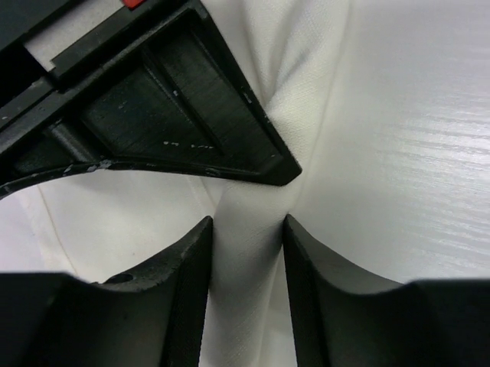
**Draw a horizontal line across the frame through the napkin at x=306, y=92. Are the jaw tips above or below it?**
Below

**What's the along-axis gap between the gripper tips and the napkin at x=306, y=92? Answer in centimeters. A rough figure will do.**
Around 4 centimeters

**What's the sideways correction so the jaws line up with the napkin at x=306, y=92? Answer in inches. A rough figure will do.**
1 inch to the right

